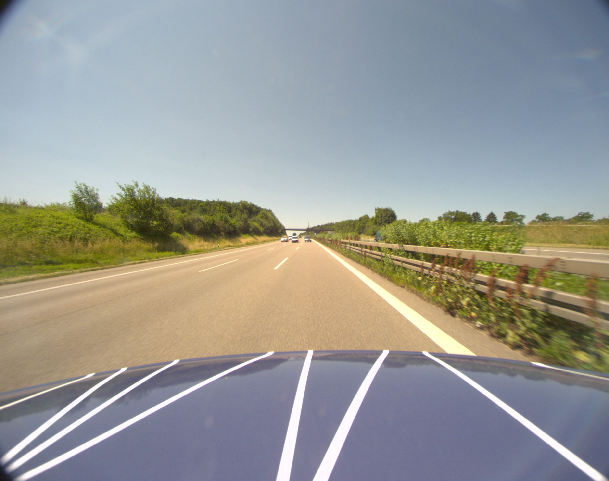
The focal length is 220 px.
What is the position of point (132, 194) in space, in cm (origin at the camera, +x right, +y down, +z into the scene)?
(-1946, -524, 2581)

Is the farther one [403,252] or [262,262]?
[262,262]

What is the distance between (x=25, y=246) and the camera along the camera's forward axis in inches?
571

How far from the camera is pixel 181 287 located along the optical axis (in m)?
8.24

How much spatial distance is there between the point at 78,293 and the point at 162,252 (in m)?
19.0

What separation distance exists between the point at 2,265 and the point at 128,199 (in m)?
14.5

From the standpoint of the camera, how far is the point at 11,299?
756 cm

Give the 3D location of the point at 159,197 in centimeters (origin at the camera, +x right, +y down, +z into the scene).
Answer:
(-1726, -511, 2716)

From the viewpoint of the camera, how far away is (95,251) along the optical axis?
715 inches

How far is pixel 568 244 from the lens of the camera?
21103mm

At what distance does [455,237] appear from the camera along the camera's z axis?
18.6ft

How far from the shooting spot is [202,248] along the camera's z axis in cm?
3205

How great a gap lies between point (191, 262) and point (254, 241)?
43.6 m

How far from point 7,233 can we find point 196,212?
2430 centimetres

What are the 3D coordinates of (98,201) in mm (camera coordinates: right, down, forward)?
(-20256, -3814, 22622)

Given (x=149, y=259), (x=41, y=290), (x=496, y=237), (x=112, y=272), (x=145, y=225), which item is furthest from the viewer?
(x=145, y=225)

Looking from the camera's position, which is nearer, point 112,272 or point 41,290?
point 41,290

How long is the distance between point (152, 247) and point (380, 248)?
79.4 ft

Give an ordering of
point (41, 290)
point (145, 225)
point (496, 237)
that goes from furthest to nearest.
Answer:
point (145, 225) > point (41, 290) > point (496, 237)

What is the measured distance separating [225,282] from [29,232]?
17.4 meters

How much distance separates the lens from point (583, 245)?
1993cm

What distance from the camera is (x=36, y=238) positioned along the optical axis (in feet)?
51.6

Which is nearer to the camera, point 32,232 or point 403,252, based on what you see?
point 403,252
